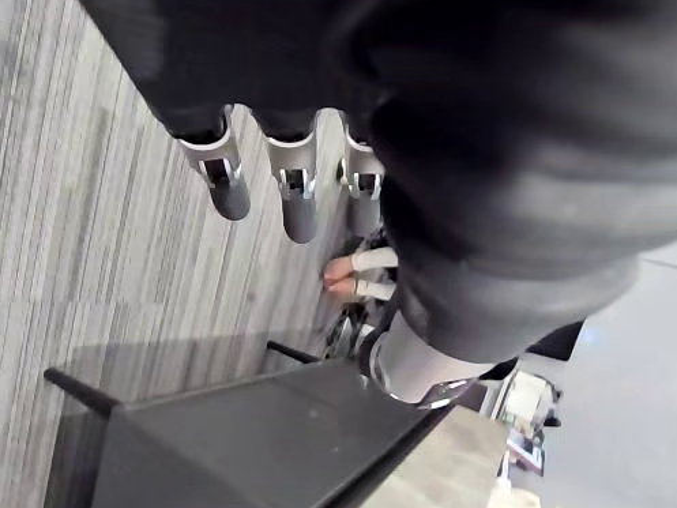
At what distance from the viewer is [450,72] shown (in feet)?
0.166

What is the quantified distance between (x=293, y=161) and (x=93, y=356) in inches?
36.64

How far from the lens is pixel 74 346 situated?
2.775 feet

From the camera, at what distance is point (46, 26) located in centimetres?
69.8

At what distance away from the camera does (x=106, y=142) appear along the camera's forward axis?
32.19 inches

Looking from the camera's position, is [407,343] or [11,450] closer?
[407,343]

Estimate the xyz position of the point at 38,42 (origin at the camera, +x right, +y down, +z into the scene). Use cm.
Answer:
(-47.3, -33.1, 69.3)

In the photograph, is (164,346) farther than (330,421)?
Yes

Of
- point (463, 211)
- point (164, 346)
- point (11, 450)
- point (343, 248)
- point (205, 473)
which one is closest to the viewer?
point (463, 211)

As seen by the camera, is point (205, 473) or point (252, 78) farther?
point (205, 473)

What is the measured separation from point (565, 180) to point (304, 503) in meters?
0.620

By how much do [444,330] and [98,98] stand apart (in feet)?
2.934

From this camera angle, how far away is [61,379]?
0.809m

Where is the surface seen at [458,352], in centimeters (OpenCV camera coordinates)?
(2.5, 2.0, 8.3)

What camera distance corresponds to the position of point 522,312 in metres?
0.069

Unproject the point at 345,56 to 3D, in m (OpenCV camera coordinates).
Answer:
(0.001, -0.029, 0.063)

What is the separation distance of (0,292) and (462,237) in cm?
89.3

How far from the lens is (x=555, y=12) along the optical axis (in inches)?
1.64

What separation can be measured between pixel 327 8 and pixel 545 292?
5.3 cm

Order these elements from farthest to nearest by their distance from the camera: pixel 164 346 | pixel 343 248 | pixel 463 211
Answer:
pixel 343 248 > pixel 164 346 > pixel 463 211

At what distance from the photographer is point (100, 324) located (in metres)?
0.881

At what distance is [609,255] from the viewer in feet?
0.196
